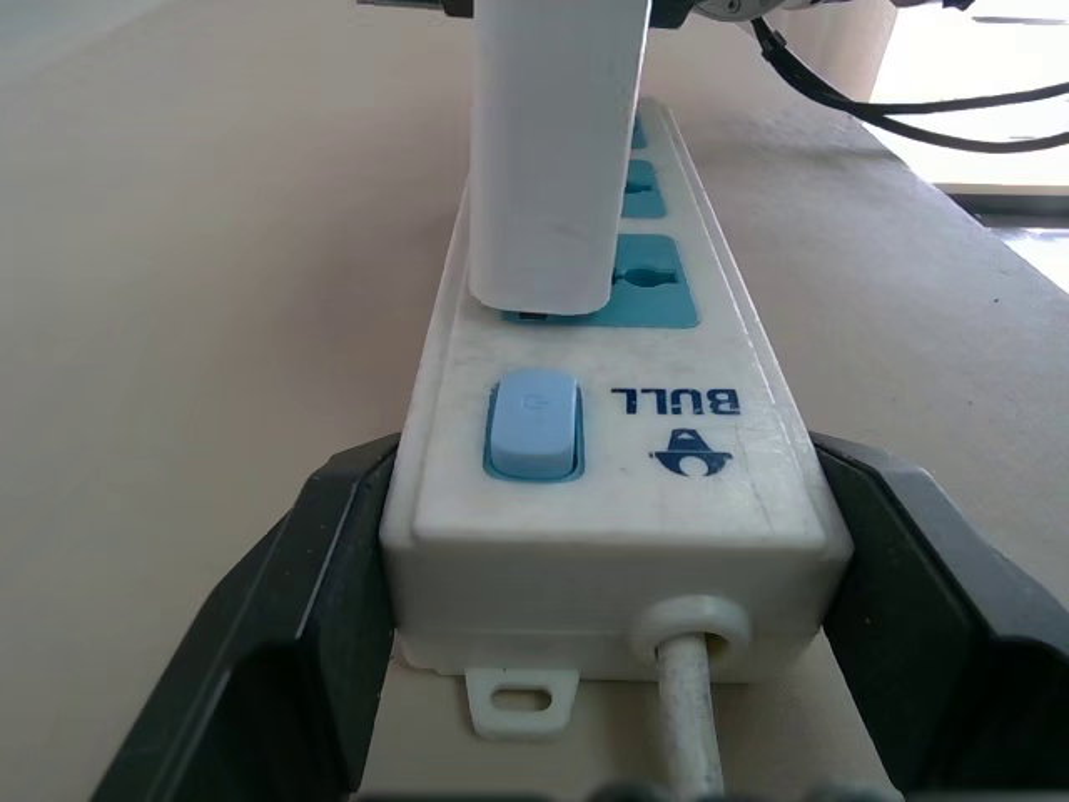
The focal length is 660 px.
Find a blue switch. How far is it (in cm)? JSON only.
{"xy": [531, 426], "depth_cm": 8.6}
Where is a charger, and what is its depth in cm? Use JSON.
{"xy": [555, 159], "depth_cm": 8.9}
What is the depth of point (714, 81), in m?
0.335
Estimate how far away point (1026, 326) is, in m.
0.174
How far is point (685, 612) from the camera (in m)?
0.081
